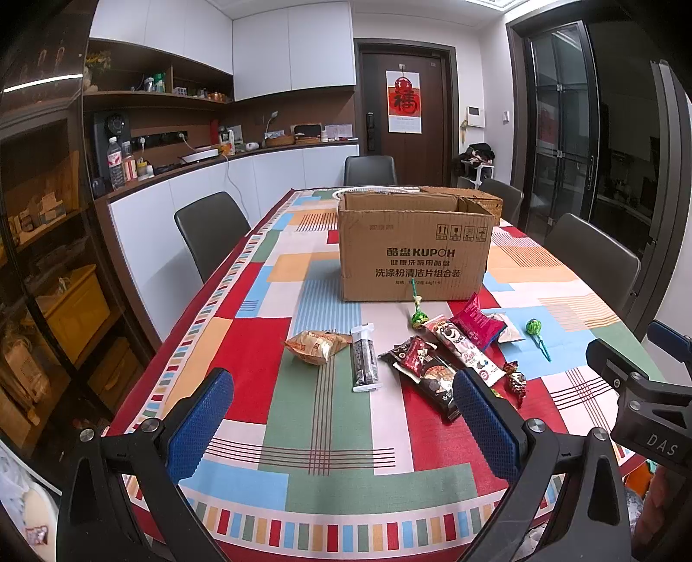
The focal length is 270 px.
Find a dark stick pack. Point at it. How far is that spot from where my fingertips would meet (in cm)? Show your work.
Where the fingertips would meet: pixel (342, 363), depth ≈ 13.1 cm
Dark stick pack: pixel (363, 363), depth ≈ 29.8 cm
Forward = object depth − fingertip depth = 29.8 − 13.1 = 16.7 cm
Right of the fingertips ≈ 2.4 cm
Down from the fingertips ≈ 4.5 cm
Straight-line distance = √(forward² + right² + down²) = √(16.7² + 2.4² + 4.5²) = 17.5 cm
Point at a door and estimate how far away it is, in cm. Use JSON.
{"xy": [408, 153], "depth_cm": 232.3}
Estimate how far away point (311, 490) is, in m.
0.188
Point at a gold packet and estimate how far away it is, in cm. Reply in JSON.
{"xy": [316, 346], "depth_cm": 29.6}
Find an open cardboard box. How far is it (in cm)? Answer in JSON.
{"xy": [415, 251], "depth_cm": 36.9}
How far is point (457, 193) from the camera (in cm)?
72.6
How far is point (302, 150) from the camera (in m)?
1.918
